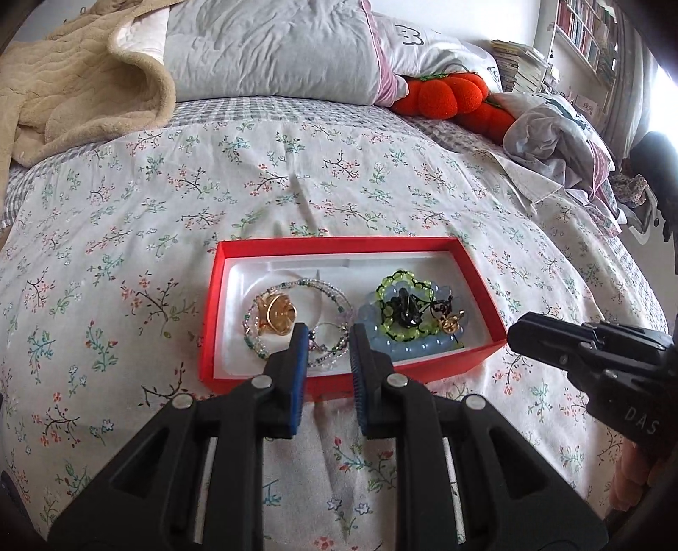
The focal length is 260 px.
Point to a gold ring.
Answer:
(271, 312)

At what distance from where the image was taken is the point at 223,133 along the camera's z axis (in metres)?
0.32

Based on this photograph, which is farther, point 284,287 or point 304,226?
point 304,226

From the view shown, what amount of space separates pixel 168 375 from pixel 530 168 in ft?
2.56

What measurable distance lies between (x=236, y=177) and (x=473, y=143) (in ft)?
1.85

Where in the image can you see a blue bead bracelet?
[424, 346]

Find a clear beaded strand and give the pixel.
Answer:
(339, 303)

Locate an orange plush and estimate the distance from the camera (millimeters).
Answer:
[445, 91], 576 millimeters

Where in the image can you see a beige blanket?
[72, 89]

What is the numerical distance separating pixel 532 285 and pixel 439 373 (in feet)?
0.72

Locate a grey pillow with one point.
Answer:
[271, 47]

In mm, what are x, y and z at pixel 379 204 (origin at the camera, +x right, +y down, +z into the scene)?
(65, -77, 314)

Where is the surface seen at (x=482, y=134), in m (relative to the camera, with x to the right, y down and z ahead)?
(0.501, -0.426, 0.656)

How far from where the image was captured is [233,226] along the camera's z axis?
0.810 ft

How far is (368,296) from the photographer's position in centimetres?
16.2

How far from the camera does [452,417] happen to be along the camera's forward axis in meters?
0.06

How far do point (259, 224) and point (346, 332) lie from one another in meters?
0.15

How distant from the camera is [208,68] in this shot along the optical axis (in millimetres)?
433

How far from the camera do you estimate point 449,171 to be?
406 mm

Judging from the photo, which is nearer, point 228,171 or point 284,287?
point 284,287

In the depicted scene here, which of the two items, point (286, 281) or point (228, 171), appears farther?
point (228, 171)

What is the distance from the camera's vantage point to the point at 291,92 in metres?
0.55

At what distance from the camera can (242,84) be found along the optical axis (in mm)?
490
